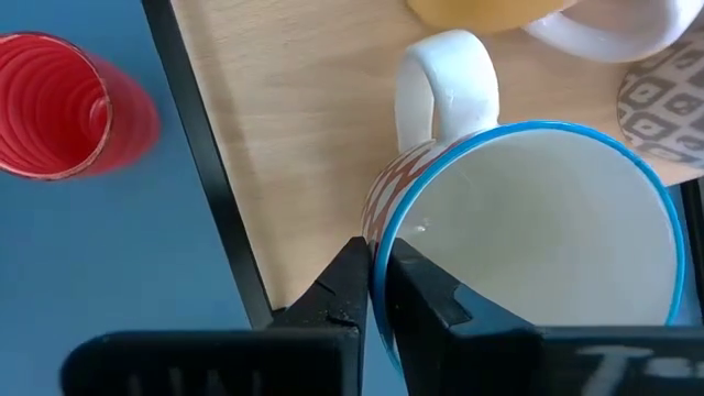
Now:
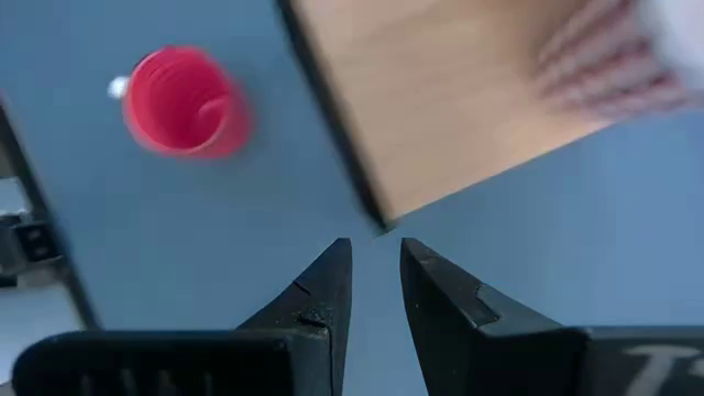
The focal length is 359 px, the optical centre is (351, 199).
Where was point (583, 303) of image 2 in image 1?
hidden
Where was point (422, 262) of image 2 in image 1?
on the gripper
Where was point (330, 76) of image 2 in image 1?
[231, 121]
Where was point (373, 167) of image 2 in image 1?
[274, 241]
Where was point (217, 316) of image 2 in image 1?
hidden
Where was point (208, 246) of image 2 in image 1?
[97, 264]
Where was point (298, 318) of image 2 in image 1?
on the gripper
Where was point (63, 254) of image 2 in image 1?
out of view
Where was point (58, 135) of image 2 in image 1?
out of view
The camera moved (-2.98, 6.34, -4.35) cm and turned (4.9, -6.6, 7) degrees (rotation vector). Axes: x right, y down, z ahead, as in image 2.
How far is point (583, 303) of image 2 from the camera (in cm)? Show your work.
Same point in image 1: hidden, so can't triangulate
Depth by eye ≈ 38.0 cm
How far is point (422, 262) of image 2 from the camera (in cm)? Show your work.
Same point in image 1: it moves with the camera, so can't triangulate
Depth by eye ≈ 8.8 cm
